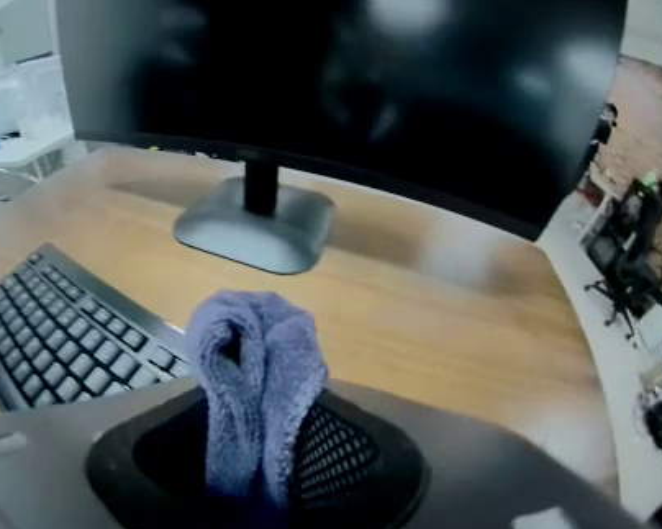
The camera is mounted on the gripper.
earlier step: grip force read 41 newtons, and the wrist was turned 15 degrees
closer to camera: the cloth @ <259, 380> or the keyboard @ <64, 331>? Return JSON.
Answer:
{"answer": "cloth"}
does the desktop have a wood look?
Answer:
yes, the desktop has a light brown wood look.
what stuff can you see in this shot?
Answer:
a monitor, keyboard, purple cloth, black mesh item, desk and office chair
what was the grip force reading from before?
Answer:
41 newtons
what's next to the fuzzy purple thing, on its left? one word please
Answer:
keyboard
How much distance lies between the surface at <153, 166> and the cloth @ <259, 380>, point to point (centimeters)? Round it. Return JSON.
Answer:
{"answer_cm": 49}
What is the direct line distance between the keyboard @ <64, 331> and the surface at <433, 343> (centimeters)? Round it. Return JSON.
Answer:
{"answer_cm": 32}
